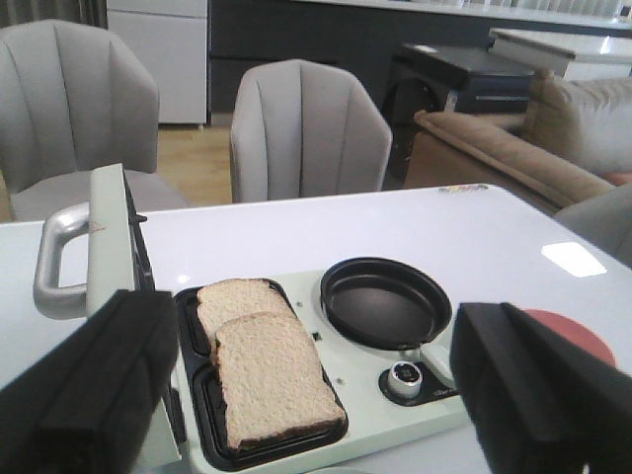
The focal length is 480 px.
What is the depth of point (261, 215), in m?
0.90
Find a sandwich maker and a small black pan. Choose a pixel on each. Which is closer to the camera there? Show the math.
Sandwich maker: pixel (391, 380), depth ~ 49.2 cm
Small black pan: pixel (380, 301), depth ~ 62.8 cm
Comparison: 49.2 < 62.8
Answer: sandwich maker
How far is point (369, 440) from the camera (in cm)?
45.8
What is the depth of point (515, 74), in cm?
213.4
